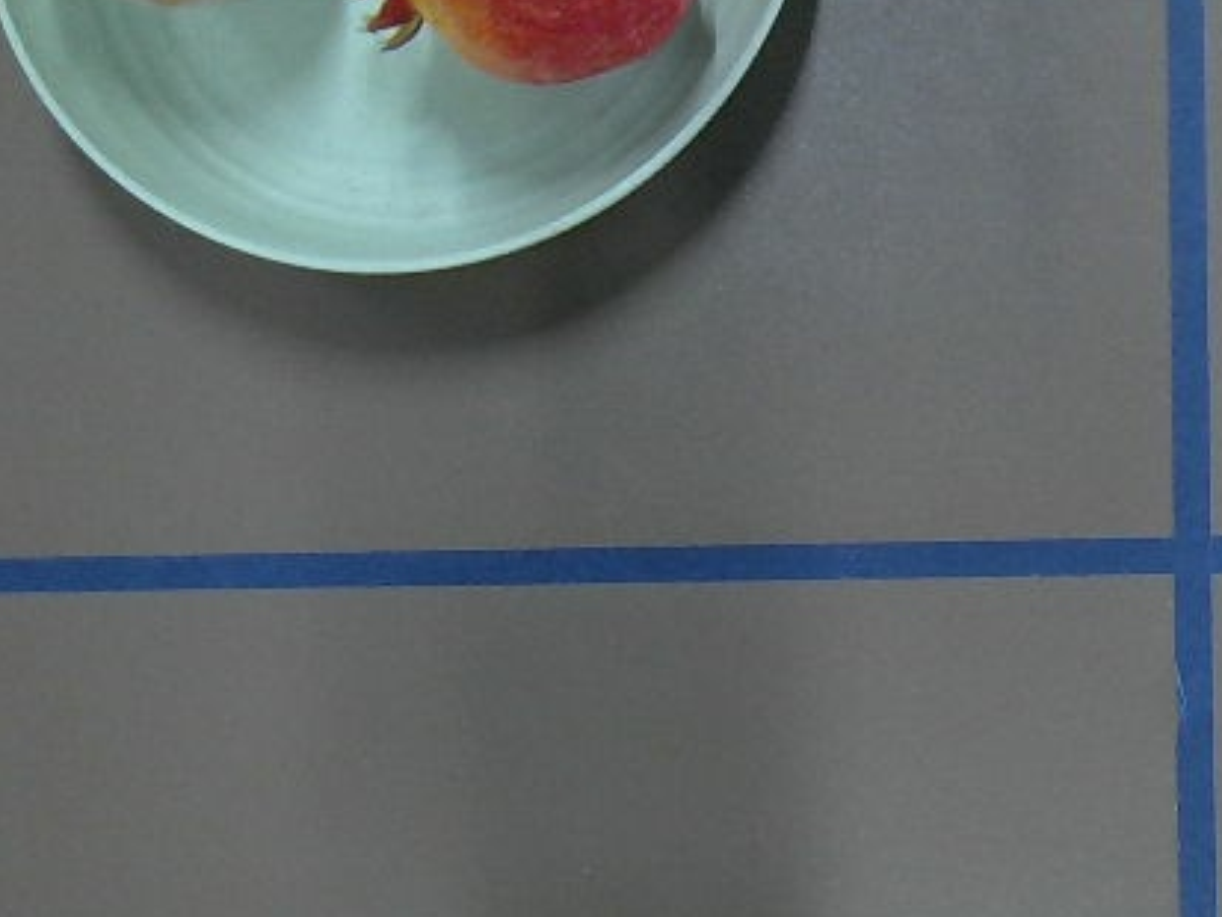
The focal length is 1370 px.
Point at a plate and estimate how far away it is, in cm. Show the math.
Pixel: (303, 146)
Opposite edges: (36, 93), (729, 93)
Span in the image = 729 - 36 = 693 px
Real span ≈ 18.5 cm
Distance = focal length · real span / span in the image = 1370 · 18.5 / 693 = 36.6 cm
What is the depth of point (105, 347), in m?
0.39
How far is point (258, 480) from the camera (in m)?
0.39
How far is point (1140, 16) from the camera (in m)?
0.38
